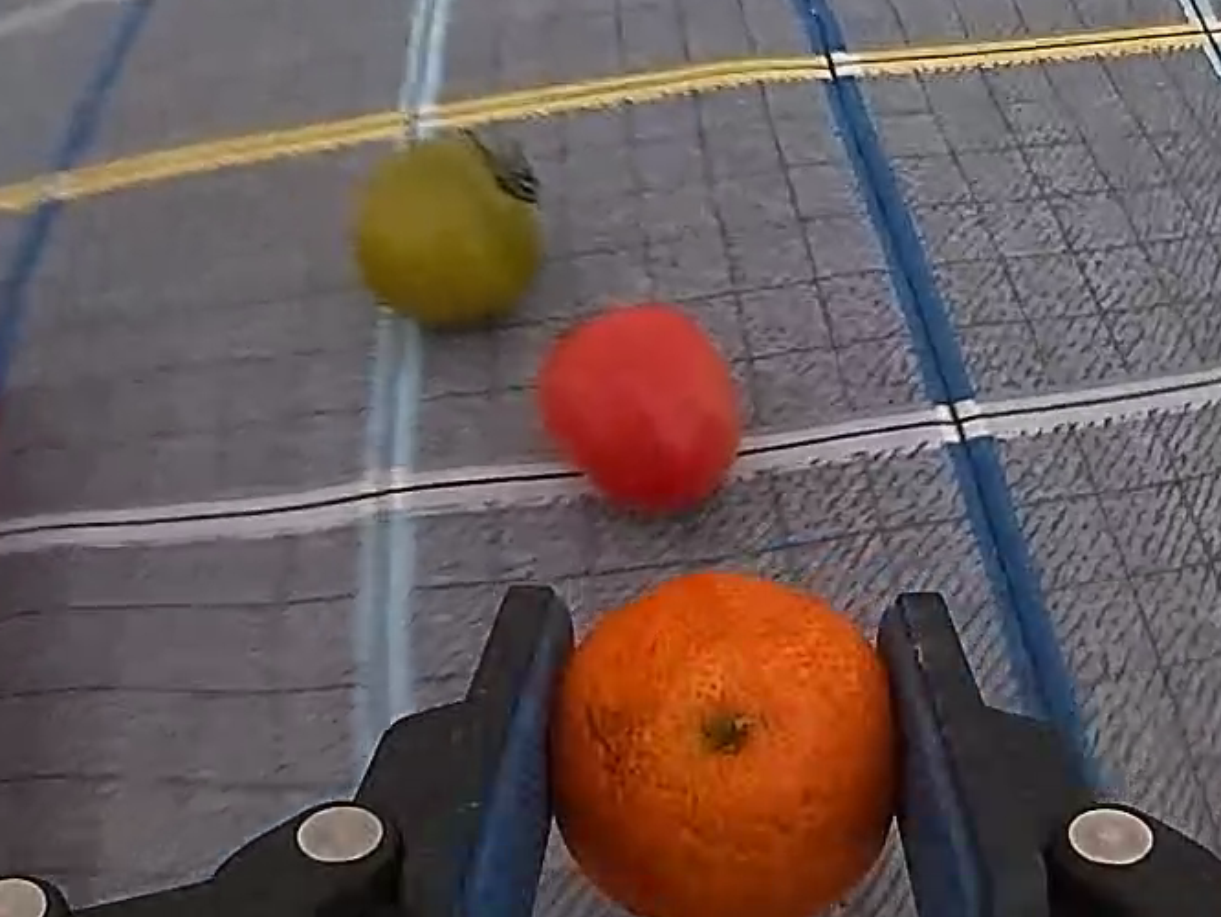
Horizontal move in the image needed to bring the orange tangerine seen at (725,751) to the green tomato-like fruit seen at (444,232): left.
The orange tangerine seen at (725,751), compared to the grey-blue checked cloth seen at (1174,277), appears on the left side in the image.
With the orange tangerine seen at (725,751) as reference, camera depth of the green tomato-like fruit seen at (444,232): farther.
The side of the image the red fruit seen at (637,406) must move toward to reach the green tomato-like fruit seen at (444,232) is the left.
